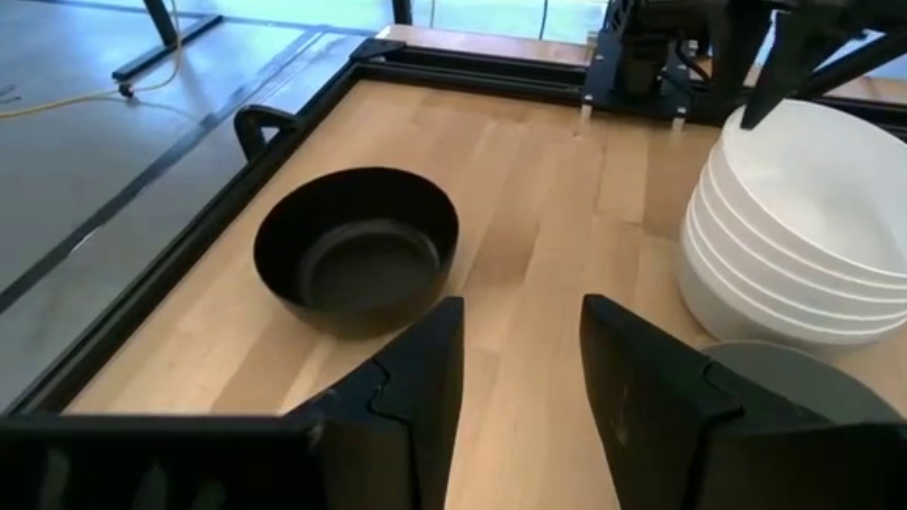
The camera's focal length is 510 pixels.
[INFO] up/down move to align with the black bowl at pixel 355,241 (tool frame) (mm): down 109
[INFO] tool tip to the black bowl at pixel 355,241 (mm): 372
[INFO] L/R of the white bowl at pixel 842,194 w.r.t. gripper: right
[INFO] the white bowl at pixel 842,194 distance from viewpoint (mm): 357
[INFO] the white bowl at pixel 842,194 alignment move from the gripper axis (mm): right 249 / down 40
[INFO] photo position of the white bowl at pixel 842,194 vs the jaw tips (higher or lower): higher
